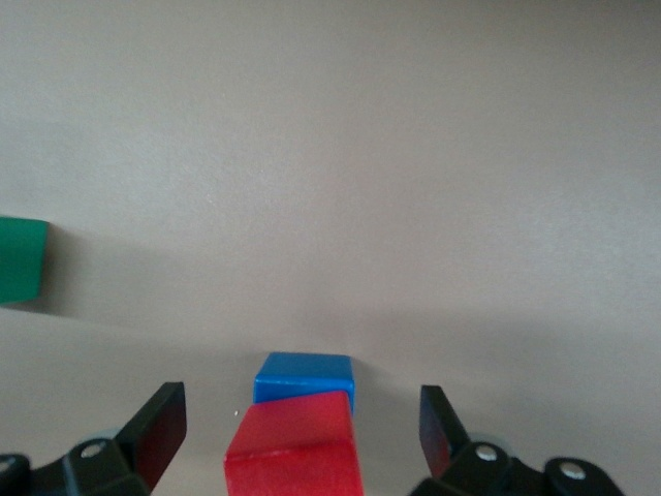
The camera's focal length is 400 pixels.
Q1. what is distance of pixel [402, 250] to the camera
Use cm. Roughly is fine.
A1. 24 centimeters

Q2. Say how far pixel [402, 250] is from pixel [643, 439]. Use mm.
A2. 183 millimeters

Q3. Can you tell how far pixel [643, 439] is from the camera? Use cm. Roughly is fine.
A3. 24 centimeters

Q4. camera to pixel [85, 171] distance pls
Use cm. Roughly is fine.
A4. 25 centimeters

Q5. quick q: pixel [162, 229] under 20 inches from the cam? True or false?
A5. true

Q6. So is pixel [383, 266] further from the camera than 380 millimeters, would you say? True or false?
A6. false

